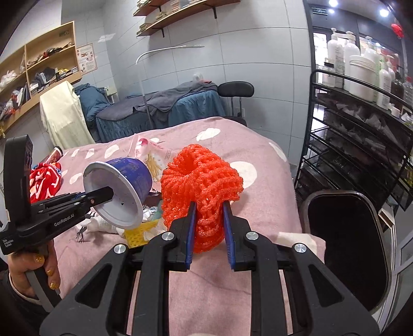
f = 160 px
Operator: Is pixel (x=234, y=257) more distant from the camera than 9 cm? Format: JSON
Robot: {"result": false}
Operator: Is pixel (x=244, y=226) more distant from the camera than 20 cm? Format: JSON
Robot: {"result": false}
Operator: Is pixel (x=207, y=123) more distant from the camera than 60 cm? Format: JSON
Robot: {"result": false}
